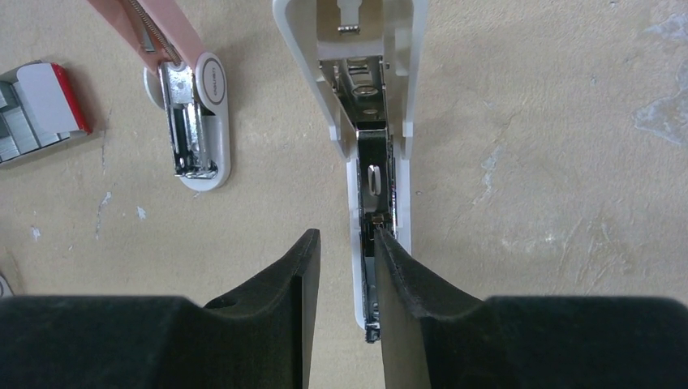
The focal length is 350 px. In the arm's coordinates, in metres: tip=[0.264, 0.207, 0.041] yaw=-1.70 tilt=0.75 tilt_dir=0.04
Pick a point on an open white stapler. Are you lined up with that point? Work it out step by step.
Open white stapler: pixel (375, 173)
Where the gripper would land if it went straight down: (351, 228)
Error right in the picture ~ 0.013 m
Error up in the picture ~ 0.028 m
Picture right, in the arm's axes = (cos(yaw), sin(yaw)) = (cos(-1.70), sin(-1.70)) = (-0.129, -0.992)
Picture up, in the arm's axes = (-sin(yaw), cos(yaw)) = (0.992, -0.129)
Move = error right * picture right + error up * picture up = 0.013 * (-0.129, -0.992) + 0.028 * (0.992, -0.129) = (0.026, -0.017) m
New position = tip + move = (0.264, 0.207) + (0.026, -0.017) = (0.290, 0.190) m
Length of the move = sqrt(0.026**2 + (-0.017)**2) = 0.031 m
Lined up (within 0.02 m)? 0.031 >= 0.02, so no
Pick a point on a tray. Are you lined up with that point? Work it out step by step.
Tray: pixel (32, 109)
Where the gripper would land if it went straight down: (351, 228)
Error right in the picture ~ -0.163 m
Error up in the picture ~ 0.057 m
Picture right, in the arm's axes = (cos(yaw), sin(yaw)) = (cos(-1.70), sin(-1.70)) = (-0.129, -0.992)
Picture up, in the arm's axes = (-sin(yaw), cos(yaw)) = (0.992, -0.129)
Move = error right * picture right + error up * picture up = -0.163 * (-0.129, -0.992) + 0.057 * (0.992, -0.129) = (0.078, 0.154) m
New position = tip + move = (0.264, 0.207) + (0.078, 0.154) = (0.342, 0.361) m
Length of the move = sqrt(0.078**2 + 0.154**2) = 0.173 m
Lined up (within 0.02 m)? 0.173 >= 0.02, so no
